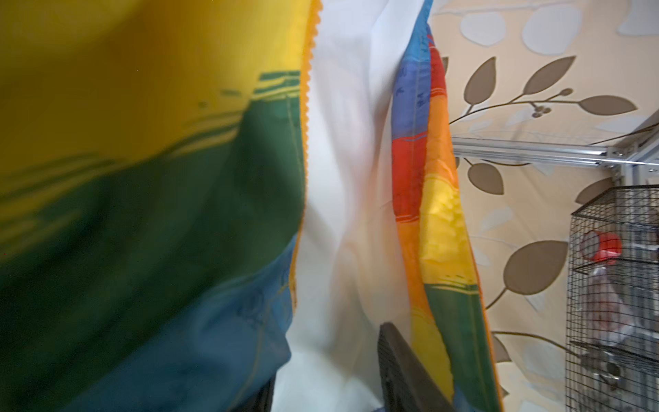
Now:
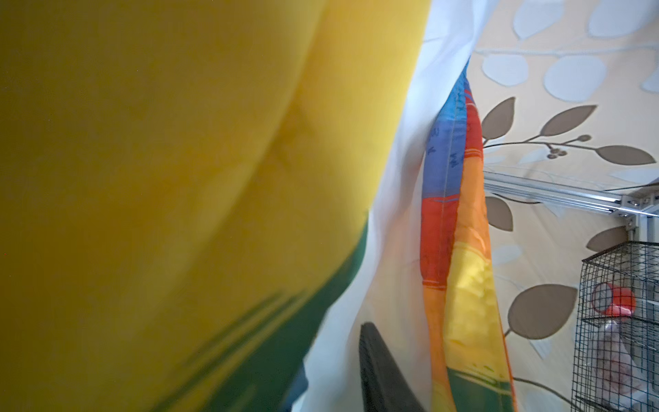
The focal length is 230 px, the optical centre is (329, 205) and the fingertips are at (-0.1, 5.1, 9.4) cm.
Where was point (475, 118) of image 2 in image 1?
[438, 60]
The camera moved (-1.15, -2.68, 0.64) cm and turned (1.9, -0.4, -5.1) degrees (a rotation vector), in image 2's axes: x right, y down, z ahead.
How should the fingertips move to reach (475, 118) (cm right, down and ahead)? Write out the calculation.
Same point in image 1: (438, 60)
Lens distortion: small, but non-square pixels can throw off triangulation
Depth ≈ 14.8 cm
Right of the camera ≈ 9.4 cm
Down from the camera ≈ -5.2 cm
Offset = (right, down, depth) - fingertips = (9.4, -5.2, 14.8) - (-0.1, 5.1, 9.4) = (9.5, -10.3, 5.4) cm
Between the fingers? no
